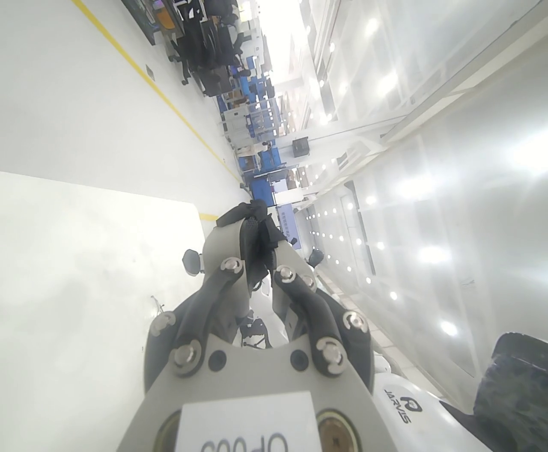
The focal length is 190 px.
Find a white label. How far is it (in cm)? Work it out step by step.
Position in the image: (278, 423)
Edge pixels: (180, 421), (316, 421)
Size in pixels = 316 - 180 = 136 px
Physical size ≈ 3.3 cm
Depth = focal length × physical size / size in pixels = 190 × 3.3 / 136 = 4.6 cm
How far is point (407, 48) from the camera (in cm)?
426.3
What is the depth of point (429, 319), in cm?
466.2
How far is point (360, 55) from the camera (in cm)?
521.5
